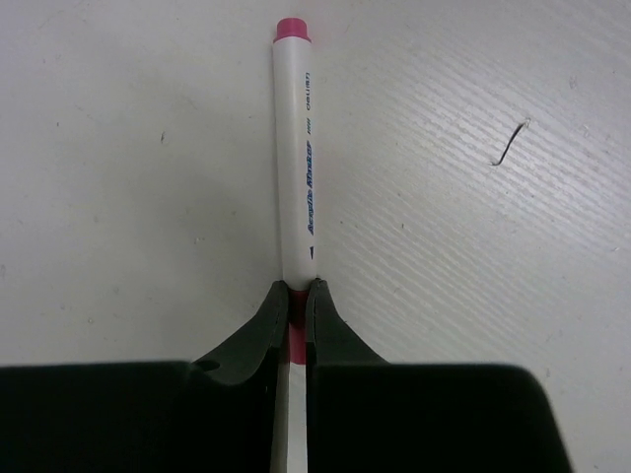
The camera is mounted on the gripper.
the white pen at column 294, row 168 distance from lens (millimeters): 136
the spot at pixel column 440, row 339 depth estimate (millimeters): 150
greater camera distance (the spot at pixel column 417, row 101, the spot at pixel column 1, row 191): spot at pixel column 1, row 191
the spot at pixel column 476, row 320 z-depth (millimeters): 147
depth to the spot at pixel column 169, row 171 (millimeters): 148
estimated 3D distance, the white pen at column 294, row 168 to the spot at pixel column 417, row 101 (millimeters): 48
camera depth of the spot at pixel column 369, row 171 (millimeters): 140
